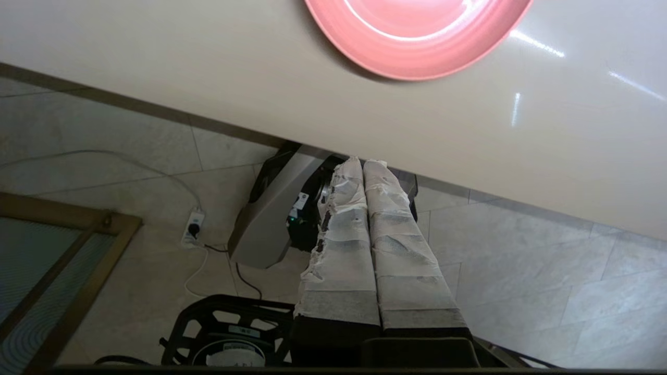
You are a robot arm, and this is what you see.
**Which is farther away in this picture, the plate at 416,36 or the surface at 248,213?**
Farther: the surface at 248,213

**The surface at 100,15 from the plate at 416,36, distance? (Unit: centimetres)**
Looks like 23.9 centimetres.

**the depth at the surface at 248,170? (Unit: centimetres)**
It's 128.1 centimetres away.

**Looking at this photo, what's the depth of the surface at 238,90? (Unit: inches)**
Looks like 11.2 inches.

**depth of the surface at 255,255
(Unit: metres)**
I'd say 1.183 metres.

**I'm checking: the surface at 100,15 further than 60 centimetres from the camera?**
no

